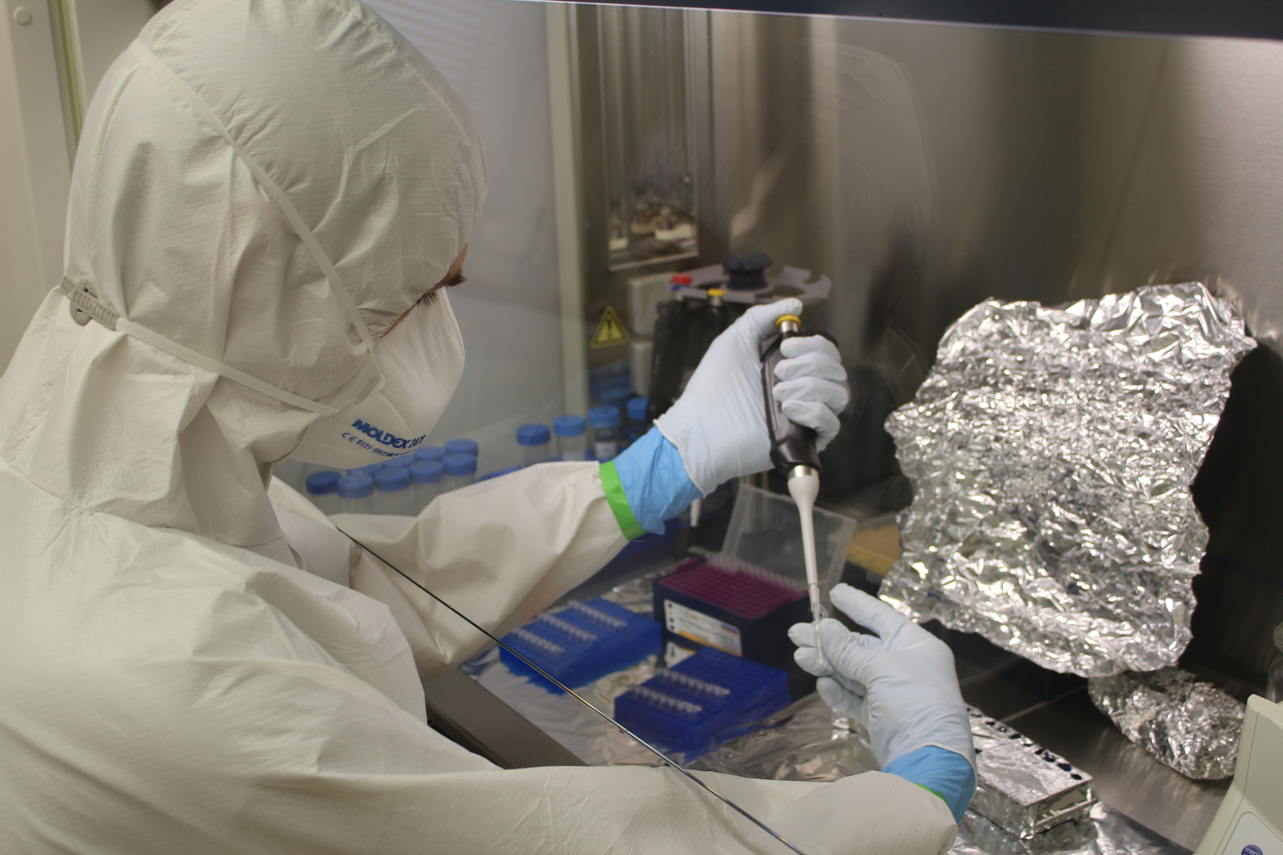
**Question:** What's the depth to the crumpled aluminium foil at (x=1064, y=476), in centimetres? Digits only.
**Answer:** 81.9

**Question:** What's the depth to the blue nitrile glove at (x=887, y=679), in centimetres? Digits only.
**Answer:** 71.3

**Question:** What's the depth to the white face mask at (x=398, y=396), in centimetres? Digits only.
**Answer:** 76.5

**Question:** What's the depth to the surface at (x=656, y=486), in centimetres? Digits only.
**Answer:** 88.9

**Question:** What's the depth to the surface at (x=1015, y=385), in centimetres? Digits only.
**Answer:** 84.7

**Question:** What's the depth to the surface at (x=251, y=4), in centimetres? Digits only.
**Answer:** 65.5

